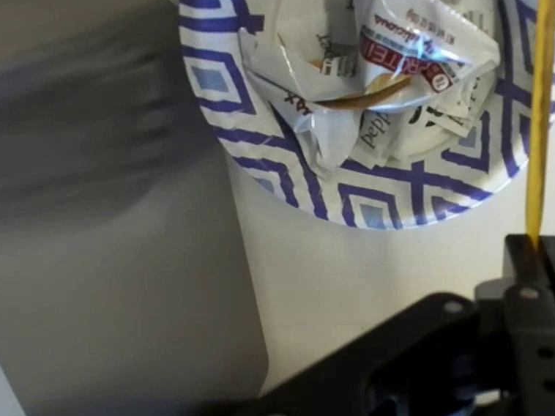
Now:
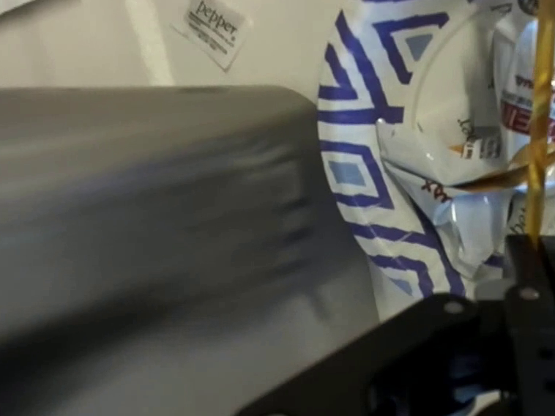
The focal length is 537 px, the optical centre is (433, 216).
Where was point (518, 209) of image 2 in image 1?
[368, 122]
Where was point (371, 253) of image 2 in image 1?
[235, 154]
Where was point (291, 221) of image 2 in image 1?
[151, 121]
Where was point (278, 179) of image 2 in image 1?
[138, 81]
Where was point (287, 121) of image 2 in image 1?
[141, 16]
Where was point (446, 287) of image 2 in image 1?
[305, 187]
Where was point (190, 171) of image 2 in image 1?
[52, 76]
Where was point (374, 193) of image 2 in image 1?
[237, 99]
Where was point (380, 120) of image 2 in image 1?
[242, 29]
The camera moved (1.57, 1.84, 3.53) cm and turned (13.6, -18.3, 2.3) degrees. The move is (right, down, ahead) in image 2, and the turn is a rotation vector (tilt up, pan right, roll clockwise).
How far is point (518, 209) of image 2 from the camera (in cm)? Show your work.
Match in image 1: (368, 122)
Lens distortion: small
With the camera's turn undone = (368, 122) rotated by (-13.6, 18.3, -2.3) degrees = (541, 250)
Shift in y = 250 − 209 = 41 px
Pixels from centre = 250 − 216 = 34 px
Depth = (focal length × move down − pixels from centre × move ahead) ÷ shift = (537 × 1.84 − 34 × 3.53) ÷ 41 = (988.08 − 120.02) ÷ 41 = 868.06 ÷ 41 = 21.2 cm
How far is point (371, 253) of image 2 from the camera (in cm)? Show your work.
Match in image 1: (235, 154)
Lens distortion: small
With the camera's turn undone = (235, 154) rotated by (-13.6, 18.3, -2.3) degrees = (416, 287)
Shift in x = 416 − 371 = 45 px
Pixels from centre = 416 − 433 = -17 px
Depth = (focal length × move right − pixels from centre × move ahead) ÷ shift = (537 × 1.57 − (-17) × 3.53) ÷ 45 = (843.09 − (-60.01)) ÷ 45 = 903.1 ÷ 45 = 20.1 cm
